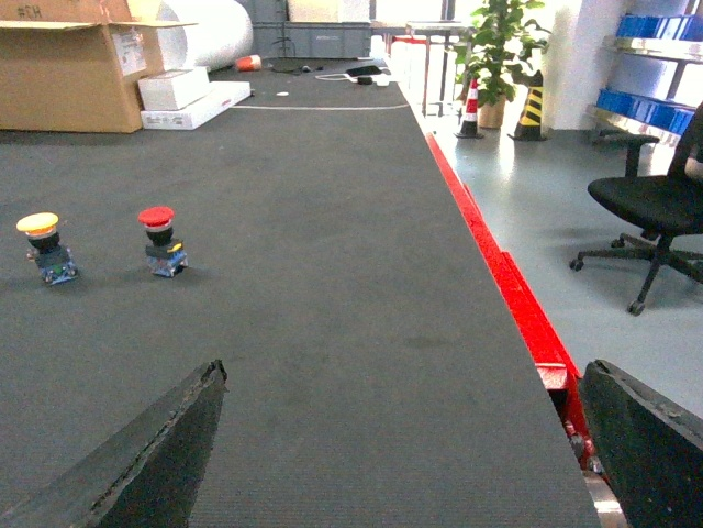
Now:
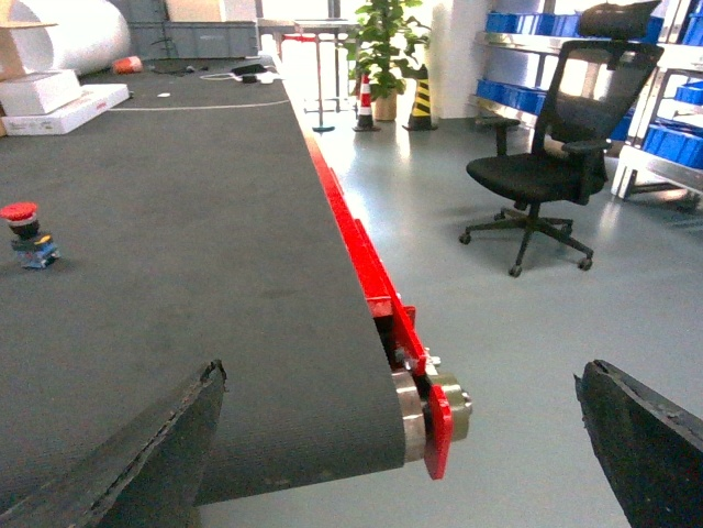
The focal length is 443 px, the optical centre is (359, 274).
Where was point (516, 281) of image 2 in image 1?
[636, 319]
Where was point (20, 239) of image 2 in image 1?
[154, 245]
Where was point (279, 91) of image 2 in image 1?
[396, 95]
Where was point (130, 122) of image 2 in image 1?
[251, 121]
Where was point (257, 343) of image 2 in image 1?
[407, 409]
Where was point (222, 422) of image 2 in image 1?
[373, 521]
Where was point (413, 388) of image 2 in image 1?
[615, 507]
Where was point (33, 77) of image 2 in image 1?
[171, 74]
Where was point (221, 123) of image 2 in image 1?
[340, 126]
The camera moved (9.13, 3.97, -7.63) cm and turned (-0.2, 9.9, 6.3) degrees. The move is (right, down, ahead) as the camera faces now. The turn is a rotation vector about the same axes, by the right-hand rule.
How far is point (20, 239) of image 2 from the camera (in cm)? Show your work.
Same point in image 1: (154, 245)
Lens distortion: small
Without the rotation = (154, 245) rotated by (0.2, -9.9, -6.3) degrees = (50, 270)
Disparity in y = 270 - 239 = 31 px
Pixels from centre = 270 - 274 = -4 px
Depth = (focal length * move down - pixels from centre * move ahead) / disparity = (443 * 3.97 - (-4) * (-7.63)) / 31 = (1758.71 - 30.52) / 31 = 1728.19 / 31 = 55.7 cm
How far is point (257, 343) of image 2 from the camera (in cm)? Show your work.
Same point in image 1: (407, 409)
Lens distortion: small
Without the rotation = (407, 409) rotated by (0.2, -9.9, -6.3) degrees = (345, 405)
Disparity in x = 345 - 257 = 88 px
Pixels from centre = 345 - 359 = -14 px
Depth = (focal length * move right - pixels from centre * move ahead) / disparity = (443 * 9.13 - (-14) * (-7.63)) / 88 = (4044.59 - 106.82) / 88 = 3937.77 / 88 = 44.7 cm
